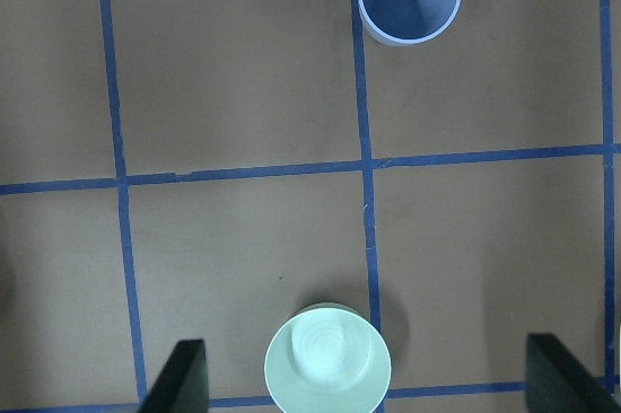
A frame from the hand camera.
How far do the arm's fingertips sit from the mint-green bowl at pixel 329,368? Answer: 0.410 m.
